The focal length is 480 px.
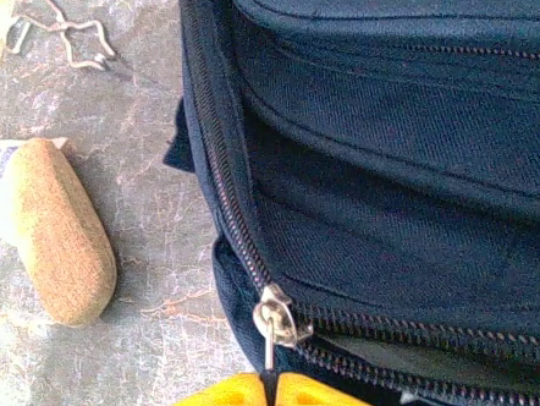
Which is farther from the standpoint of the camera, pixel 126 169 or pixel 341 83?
pixel 126 169

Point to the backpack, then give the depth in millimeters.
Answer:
(430, 114), 150 millimeters

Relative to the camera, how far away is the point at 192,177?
0.304 m

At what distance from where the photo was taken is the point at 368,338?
0.113 meters

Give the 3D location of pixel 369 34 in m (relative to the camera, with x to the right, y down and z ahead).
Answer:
(0.028, -0.048, 0.137)

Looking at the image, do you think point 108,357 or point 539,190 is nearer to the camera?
point 539,190

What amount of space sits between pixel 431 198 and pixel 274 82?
0.068m

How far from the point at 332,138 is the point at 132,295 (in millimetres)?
211

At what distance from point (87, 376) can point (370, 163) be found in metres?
0.275

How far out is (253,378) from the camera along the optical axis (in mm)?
85

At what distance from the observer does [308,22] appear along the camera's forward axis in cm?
14.6

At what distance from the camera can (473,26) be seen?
0.410 feet

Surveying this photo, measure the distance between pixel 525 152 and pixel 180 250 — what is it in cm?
21.3

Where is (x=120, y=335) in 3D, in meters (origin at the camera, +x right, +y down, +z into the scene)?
(-0.100, 0.089, 0.318)

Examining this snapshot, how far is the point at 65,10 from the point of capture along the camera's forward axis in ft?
1.432

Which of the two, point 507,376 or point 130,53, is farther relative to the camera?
point 130,53

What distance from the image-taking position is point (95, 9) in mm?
406

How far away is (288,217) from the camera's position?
156mm
